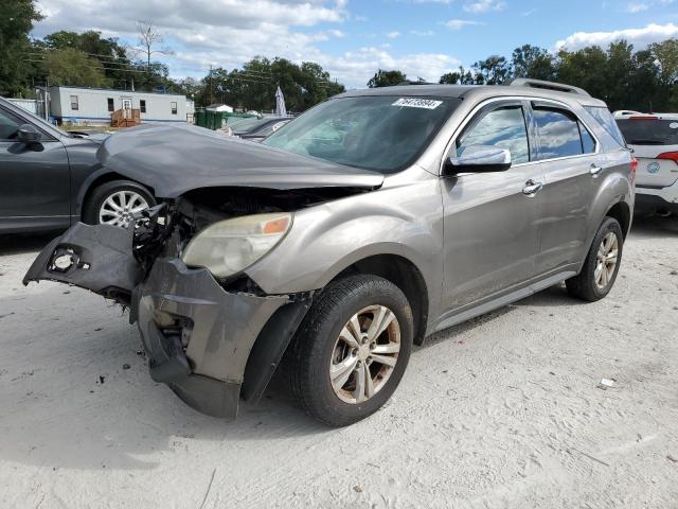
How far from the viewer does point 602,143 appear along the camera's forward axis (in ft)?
15.5

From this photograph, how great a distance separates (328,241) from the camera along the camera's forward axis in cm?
262

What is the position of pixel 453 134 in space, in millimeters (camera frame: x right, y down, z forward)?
(679, -711, 3350)

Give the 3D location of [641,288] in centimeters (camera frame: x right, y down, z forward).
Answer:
(296, 34, 555)

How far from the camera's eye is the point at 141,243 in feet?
10.7

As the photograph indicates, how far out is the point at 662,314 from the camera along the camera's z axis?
4.82 metres

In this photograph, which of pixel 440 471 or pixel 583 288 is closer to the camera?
pixel 440 471

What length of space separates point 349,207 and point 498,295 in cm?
154

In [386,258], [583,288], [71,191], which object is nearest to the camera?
[386,258]

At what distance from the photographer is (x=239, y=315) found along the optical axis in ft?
7.91

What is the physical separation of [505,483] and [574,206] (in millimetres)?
2454

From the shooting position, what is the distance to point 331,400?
8.98 ft

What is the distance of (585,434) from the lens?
2.93 metres

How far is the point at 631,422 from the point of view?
3.06 metres

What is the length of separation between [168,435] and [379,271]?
1.39m

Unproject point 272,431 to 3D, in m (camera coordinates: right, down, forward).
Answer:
(-0.34, 0.90, 2.90)

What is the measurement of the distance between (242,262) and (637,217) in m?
9.27

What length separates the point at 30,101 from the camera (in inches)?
1981

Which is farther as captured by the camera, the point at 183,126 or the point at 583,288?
the point at 583,288

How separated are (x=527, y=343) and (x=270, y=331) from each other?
7.58 ft

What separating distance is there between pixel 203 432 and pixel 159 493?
0.49 meters

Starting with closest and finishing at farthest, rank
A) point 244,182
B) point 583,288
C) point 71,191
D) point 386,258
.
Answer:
point 244,182 < point 386,258 < point 583,288 < point 71,191

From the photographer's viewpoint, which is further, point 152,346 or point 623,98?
point 623,98
